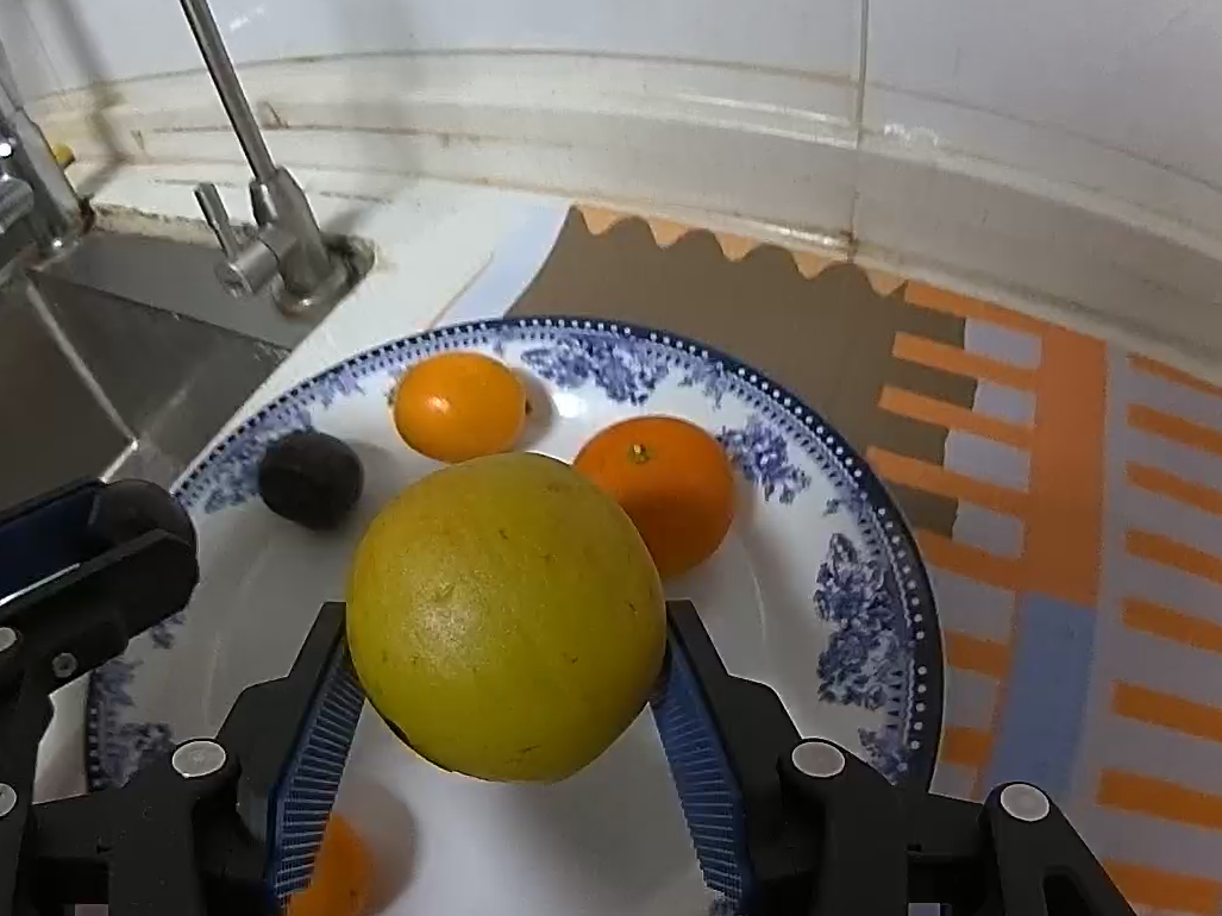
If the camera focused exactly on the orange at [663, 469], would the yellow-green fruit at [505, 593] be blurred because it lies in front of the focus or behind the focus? in front of the focus
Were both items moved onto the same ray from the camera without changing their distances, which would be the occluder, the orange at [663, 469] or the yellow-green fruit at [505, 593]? the yellow-green fruit
